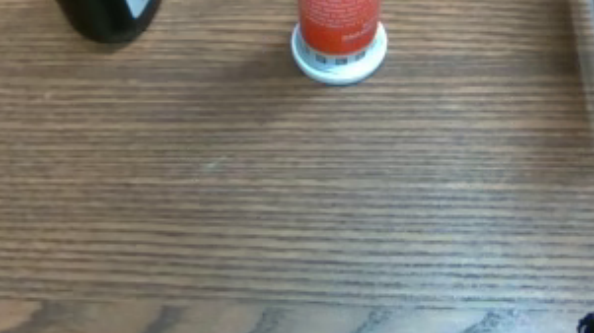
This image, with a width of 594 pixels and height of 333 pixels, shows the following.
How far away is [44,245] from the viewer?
0.207 metres

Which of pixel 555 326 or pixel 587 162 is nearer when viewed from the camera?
pixel 555 326

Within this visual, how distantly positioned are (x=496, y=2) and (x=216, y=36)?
10.7 centimetres

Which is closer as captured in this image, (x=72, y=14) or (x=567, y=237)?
(x=567, y=237)

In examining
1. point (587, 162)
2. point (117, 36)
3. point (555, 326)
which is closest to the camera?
point (555, 326)

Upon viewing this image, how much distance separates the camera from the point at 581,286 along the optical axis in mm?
192

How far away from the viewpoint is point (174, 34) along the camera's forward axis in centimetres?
24.3

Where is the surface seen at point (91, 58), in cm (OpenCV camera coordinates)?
(-7.9, -4.2, 24.1)

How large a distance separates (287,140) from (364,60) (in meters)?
0.039

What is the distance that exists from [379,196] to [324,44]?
5.4cm

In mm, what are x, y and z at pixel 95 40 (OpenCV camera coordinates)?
(-77, -48, 237)

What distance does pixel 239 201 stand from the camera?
0.210 meters

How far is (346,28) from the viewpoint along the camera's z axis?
205 mm

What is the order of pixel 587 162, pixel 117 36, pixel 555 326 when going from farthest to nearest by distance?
1. pixel 117 36
2. pixel 587 162
3. pixel 555 326

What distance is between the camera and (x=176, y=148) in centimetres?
22.0

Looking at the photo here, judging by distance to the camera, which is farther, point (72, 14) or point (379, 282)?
point (72, 14)

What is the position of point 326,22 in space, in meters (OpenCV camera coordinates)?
(0.009, -0.047, 0.204)

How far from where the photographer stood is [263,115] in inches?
8.85

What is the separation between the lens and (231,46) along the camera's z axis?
0.785 feet

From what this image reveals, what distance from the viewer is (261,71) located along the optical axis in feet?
0.765

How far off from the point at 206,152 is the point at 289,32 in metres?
0.058

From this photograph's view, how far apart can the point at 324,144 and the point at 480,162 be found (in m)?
0.051

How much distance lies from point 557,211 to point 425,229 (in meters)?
0.041
